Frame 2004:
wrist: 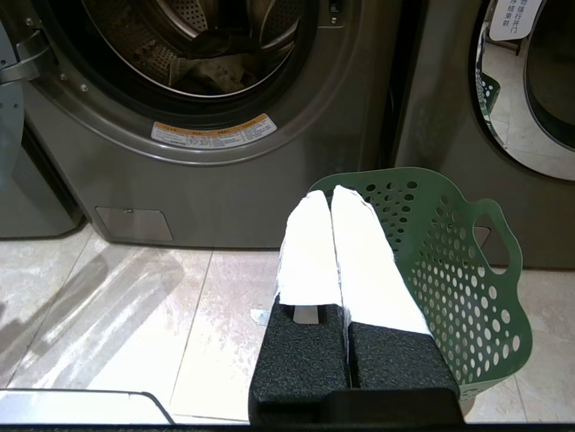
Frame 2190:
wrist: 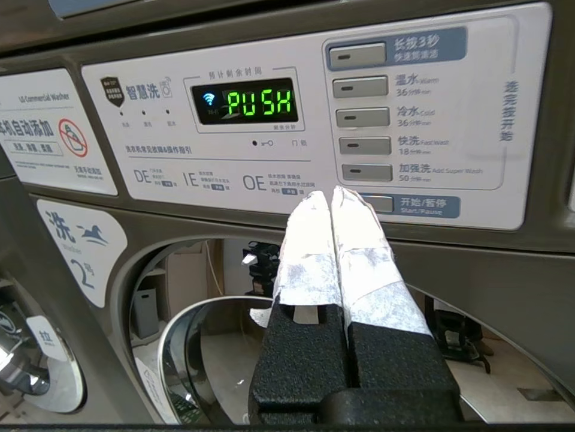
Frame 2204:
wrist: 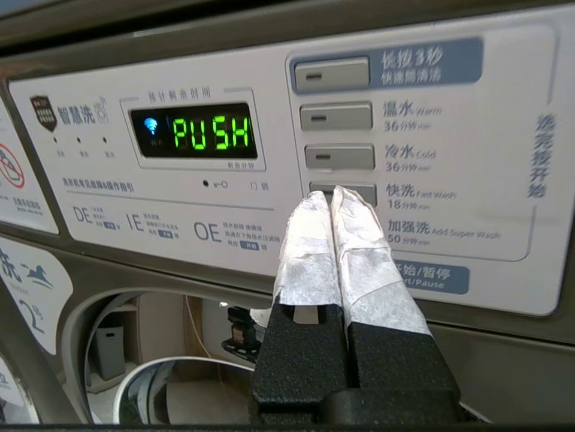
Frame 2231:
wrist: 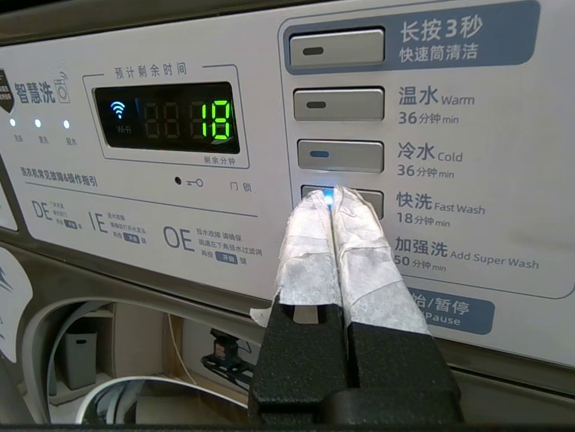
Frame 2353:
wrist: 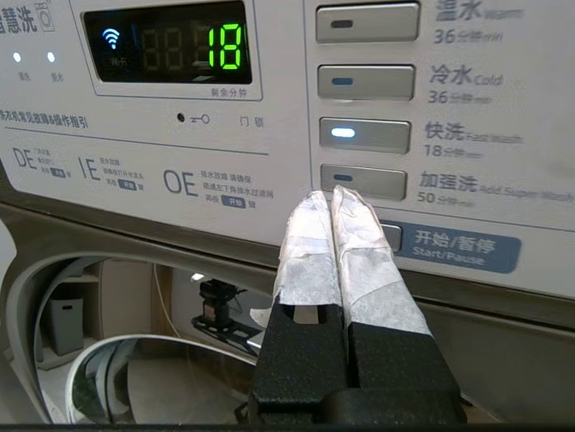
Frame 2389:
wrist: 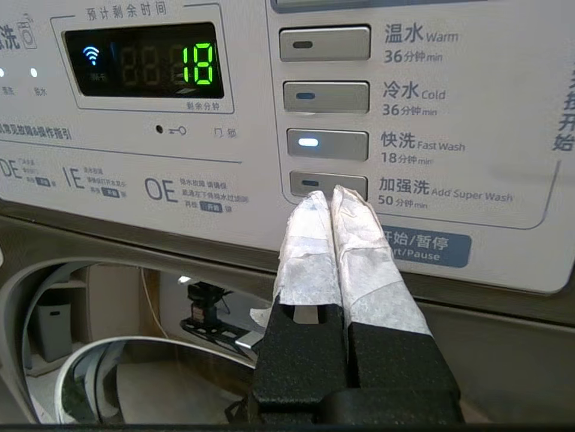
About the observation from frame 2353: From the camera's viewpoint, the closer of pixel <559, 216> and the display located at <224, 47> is pixel <559, 216>.
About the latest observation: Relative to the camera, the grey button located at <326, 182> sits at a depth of 15 cm.
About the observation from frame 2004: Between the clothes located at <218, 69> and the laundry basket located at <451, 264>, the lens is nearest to the laundry basket.
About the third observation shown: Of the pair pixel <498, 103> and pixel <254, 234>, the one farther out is pixel <254, 234>.
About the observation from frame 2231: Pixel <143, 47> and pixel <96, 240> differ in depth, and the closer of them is pixel <143, 47>.
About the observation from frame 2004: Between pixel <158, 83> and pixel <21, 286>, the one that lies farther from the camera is pixel <21, 286>.
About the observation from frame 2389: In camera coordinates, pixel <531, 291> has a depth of 14 cm.
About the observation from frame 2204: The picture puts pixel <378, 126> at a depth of 15 cm.
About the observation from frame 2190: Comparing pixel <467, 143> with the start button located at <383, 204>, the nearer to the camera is pixel <467, 143>.
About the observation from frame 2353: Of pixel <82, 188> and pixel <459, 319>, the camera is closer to pixel <459, 319>.
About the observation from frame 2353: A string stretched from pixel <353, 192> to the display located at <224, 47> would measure 7 cm.
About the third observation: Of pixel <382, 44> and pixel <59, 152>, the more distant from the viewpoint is pixel <59, 152>.
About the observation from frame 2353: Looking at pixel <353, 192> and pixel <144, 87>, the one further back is pixel <144, 87>.
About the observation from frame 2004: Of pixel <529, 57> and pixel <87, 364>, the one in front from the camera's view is pixel <529, 57>.
